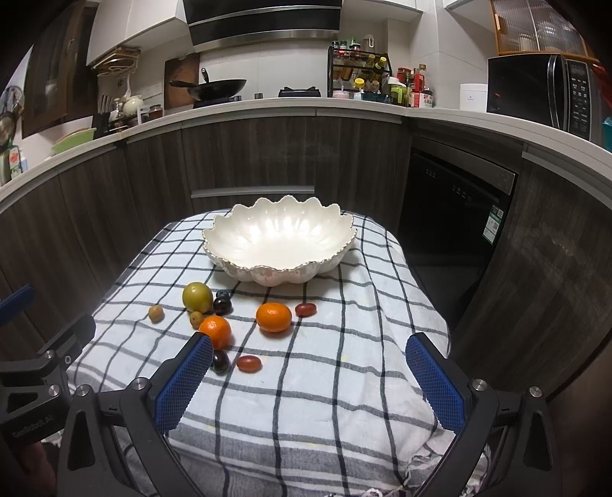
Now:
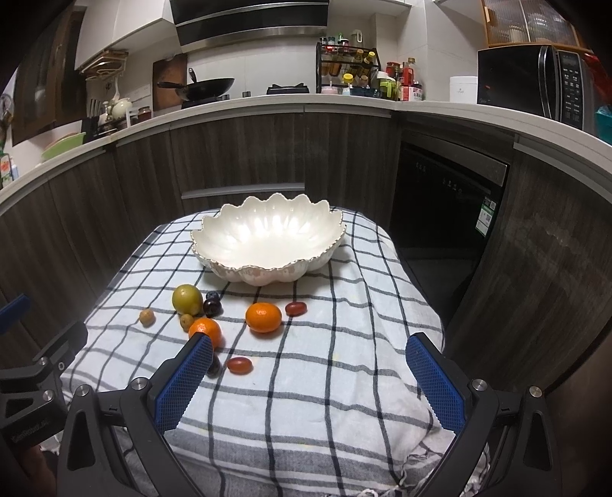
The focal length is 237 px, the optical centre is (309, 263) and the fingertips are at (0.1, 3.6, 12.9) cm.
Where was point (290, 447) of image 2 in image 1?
[297, 446]
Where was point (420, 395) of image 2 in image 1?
[424, 397]
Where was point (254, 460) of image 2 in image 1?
[261, 458]
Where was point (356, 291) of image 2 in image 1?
[365, 295]
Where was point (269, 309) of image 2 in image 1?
[280, 309]
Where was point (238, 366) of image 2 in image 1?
[247, 364]
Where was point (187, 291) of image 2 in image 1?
[197, 288]
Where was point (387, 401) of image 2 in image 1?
[394, 402]
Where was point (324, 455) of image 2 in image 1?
[331, 454]
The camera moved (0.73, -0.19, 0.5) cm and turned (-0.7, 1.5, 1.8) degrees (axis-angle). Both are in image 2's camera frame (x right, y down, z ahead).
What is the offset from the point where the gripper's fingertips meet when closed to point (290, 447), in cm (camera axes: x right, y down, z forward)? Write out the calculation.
Same point in image 1: (297, 446)
Lens distortion: too large to triangulate
Depth ~ 17.5 cm
Right of the camera ~ -1.9 cm
Down from the camera ~ 17.7 cm
Offset = (right, down, depth) - fingertips = (-1.9, 17.7, 17.5) - (0.1, 3.6, 12.9) = (-2.0, 14.1, 4.6) cm
Between the fingers? no
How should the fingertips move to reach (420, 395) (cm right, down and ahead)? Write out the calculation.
Same point in image 1: (424, 397)
Lens distortion: too large to triangulate
Depth ~ 20.1 cm
Right of the camera ~ 11.6 cm
Down from the camera ~ 14.0 cm
Offset = (right, down, depth) - fingertips = (11.6, 14.0, 20.1) - (0.1, 3.6, 12.9) = (11.5, 10.4, 7.2) cm
Between the fingers? no
